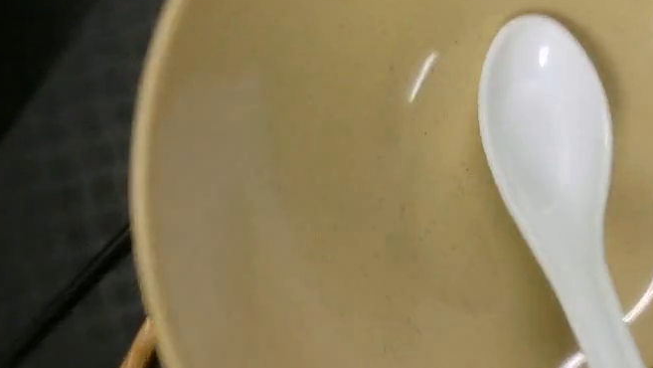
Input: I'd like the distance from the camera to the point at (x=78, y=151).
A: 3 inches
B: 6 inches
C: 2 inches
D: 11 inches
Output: D
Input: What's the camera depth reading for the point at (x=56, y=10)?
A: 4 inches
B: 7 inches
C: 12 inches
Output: C
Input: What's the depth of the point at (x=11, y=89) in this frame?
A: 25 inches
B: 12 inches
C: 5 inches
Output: B
